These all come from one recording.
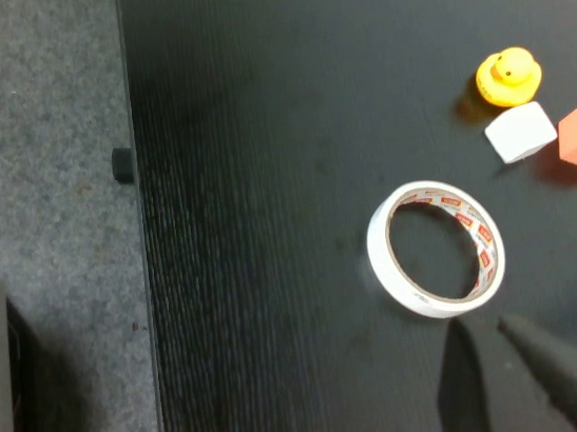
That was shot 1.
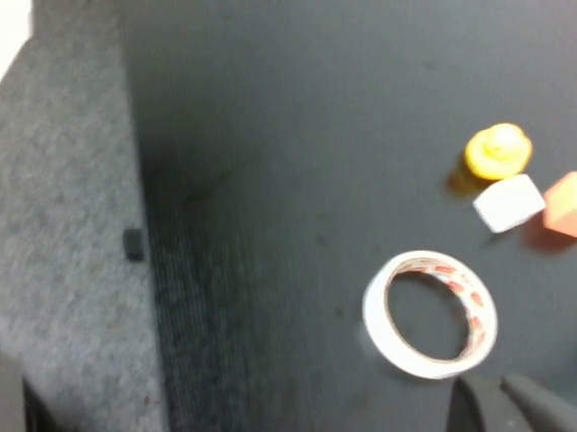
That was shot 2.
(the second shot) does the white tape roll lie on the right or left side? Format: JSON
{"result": "right"}
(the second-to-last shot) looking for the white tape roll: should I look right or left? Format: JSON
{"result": "right"}
